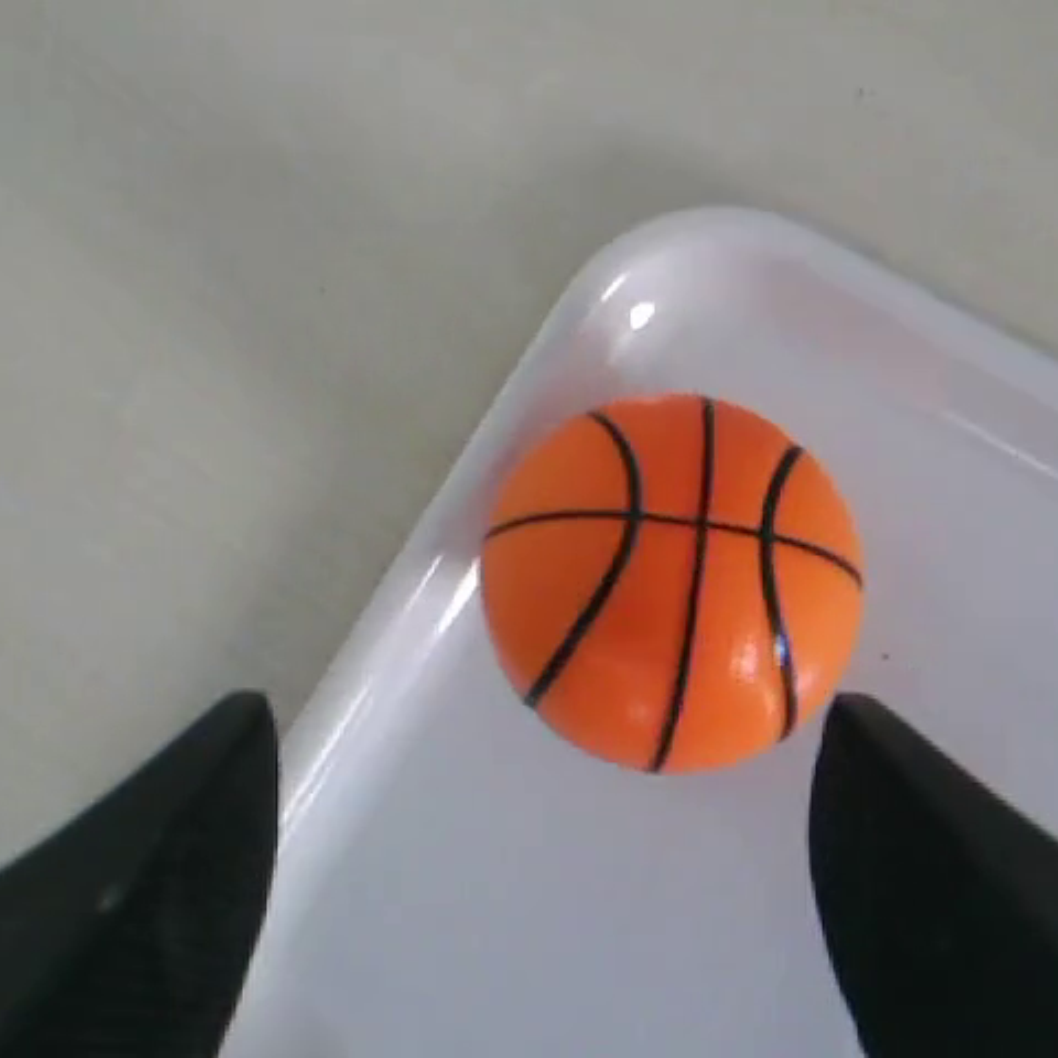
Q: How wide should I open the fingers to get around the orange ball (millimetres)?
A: 56
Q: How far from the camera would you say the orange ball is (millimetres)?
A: 146
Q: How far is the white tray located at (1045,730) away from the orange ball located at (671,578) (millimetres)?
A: 84
